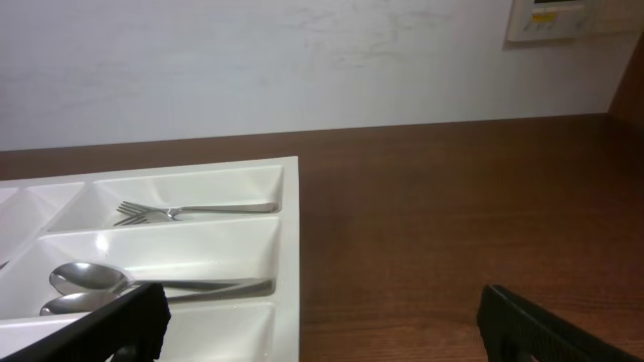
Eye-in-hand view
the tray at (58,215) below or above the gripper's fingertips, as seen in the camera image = above
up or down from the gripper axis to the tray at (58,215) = down
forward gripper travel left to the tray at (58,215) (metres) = 0.23
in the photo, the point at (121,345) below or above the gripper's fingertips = below
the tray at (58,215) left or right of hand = left
